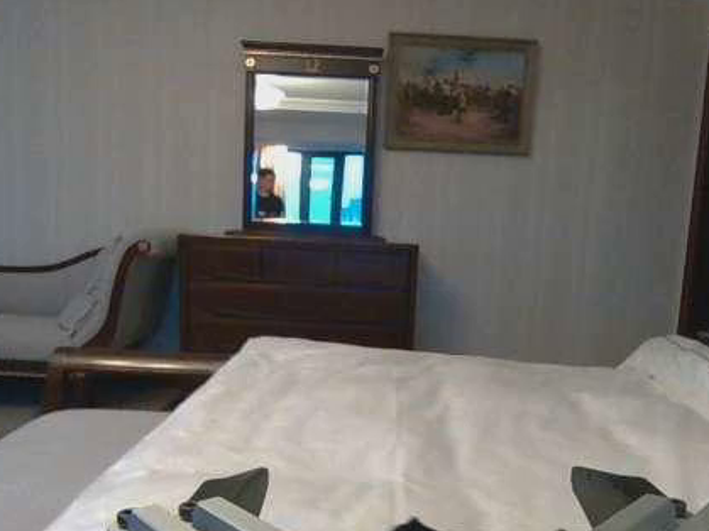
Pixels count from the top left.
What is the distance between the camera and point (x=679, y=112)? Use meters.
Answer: around 3.652 meters
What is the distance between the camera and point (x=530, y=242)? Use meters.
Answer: around 3.700 meters
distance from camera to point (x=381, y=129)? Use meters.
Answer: around 3.673 meters
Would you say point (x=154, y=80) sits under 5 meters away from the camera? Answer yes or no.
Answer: yes
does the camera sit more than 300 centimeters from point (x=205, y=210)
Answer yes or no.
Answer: yes
